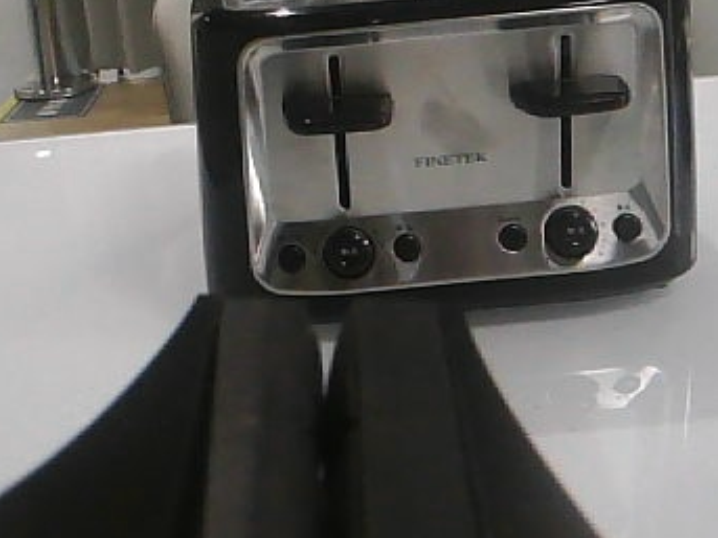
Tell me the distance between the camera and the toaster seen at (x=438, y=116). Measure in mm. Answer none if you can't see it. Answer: I'd say 509 mm.
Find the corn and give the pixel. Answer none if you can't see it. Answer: none
